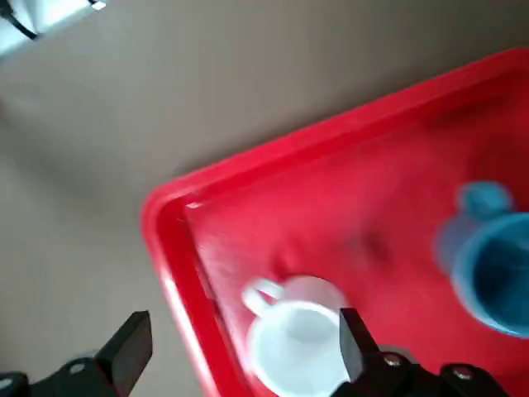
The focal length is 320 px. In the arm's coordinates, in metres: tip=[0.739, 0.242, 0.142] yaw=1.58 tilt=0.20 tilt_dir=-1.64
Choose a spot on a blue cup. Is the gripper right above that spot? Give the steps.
Blue cup: pixel (482, 237)
Going straight down, the gripper lands at: (286, 246)
Gap right in the picture ≈ 0.128 m
Gap up in the picture ≈ 0.026 m
Picture right, in the arm's axes = (cos(yaw), sin(yaw)) = (cos(1.58), sin(1.58)) = (-0.009, 1.000)
Picture up, in the arm's axes = (-sin(yaw), cos(yaw)) = (-1.000, -0.009)
Move = gap right × picture right + gap up × picture up = 0.128 × (-0.009, 1.000) + 0.026 × (-1.000, -0.009) = (-0.027, 0.128) m
Goal = tip + move = (0.739, 0.242) + (-0.027, 0.128) = (0.712, 0.370) m
Distance to move = √((-0.027)² + 0.128²) = 0.131 m
Lined up (within 0.02 m)? 0.131 ≥ 0.02, so no
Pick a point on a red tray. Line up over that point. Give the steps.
Red tray: pixel (344, 200)
Going straight down, the gripper lands at: (286, 246)
Gap right in the picture ≈ 0.048 m
Gap up in the picture ≈ 0.042 m
Picture right, in the arm's axes = (cos(yaw), sin(yaw)) = (cos(1.58), sin(1.58)) = (-0.009, 1.000)
Picture up, in the arm's axes = (-sin(yaw), cos(yaw)) = (-1.000, -0.009)
Move = gap right × picture right + gap up × picture up = 0.048 × (-0.009, 1.000) + 0.042 × (-1.000, -0.009) = (-0.042, 0.048) m
Goal = tip + move = (0.739, 0.242) + (-0.042, 0.048) = (0.697, 0.290) m
Distance to move = √((-0.042)² + 0.048²) = 0.064 m
Lined up to begin with (within 0.02 m)? 0.064 ≥ 0.02, so no
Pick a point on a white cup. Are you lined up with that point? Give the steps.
White cup: pixel (294, 353)
Going straight down, the gripper lands at: (286, 246)
Gap right in the picture ≈ 0.009 m
Gap up in the picture ≈ -0.085 m
Picture right, in the arm's axes = (cos(yaw), sin(yaw)) = (cos(1.58), sin(1.58)) = (-0.009, 1.000)
Picture up, in the arm's axes = (-sin(yaw), cos(yaw)) = (-1.000, -0.009)
Move = gap right × picture right + gap up × picture up = 0.009 × (-0.009, 1.000) + (-0.085) × (-1.000, -0.009) = (0.085, 0.010) m
Goal = tip + move = (0.739, 0.242) + (0.085, 0.010) = (0.824, 0.252) m
Distance to move = √(0.085² + 0.010²) = 0.086 m
Lined up (within 0.02 m)? 0.086 ≥ 0.02, so no
